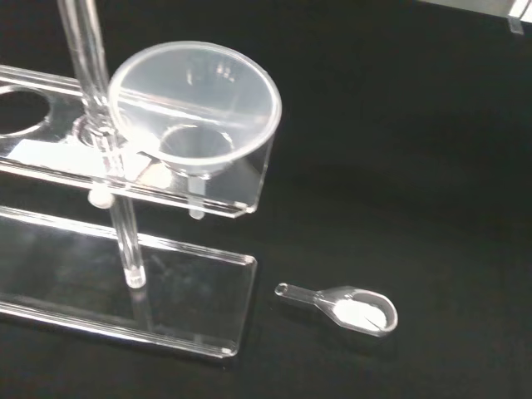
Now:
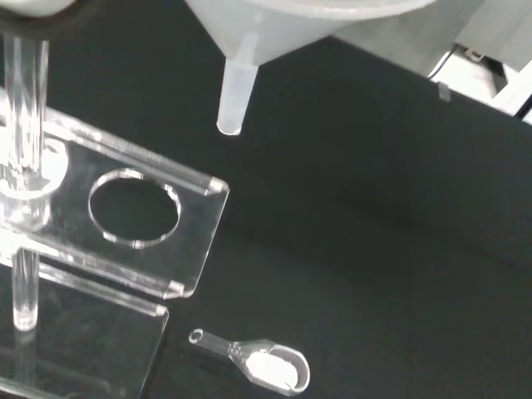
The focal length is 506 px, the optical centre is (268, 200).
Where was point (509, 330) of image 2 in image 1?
out of view
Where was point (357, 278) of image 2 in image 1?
[438, 223]
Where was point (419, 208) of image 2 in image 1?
[501, 146]
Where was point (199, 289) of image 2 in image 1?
[279, 250]
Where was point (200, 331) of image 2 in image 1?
[285, 284]
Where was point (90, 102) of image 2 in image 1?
hidden
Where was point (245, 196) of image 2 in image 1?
[315, 161]
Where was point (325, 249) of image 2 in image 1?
[401, 200]
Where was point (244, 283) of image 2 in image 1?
[322, 240]
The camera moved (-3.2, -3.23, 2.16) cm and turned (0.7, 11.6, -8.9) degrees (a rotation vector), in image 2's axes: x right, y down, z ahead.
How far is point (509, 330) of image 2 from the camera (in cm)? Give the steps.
Same point in image 1: out of view, so can't triangulate
Estimated depth ≈ 56.7 cm
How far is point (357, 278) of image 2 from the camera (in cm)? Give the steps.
Same point in image 1: (438, 223)
Lens distortion: small
Without the rotation = (438, 223) rotated by (-0.7, -11.6, 8.9) degrees = (325, 245)
Disparity in y = 245 - 278 = -33 px
Pixels from centre = 245 - 200 = 45 px
Depth = (focal length * move down - pixels from centre * move ahead) / disparity = (506 * (-3.23) - 45 * 2.16) / (-33) = (-1634.38 - 97.2) / (-33) = -1731.58 / (-33) = 52.5 cm
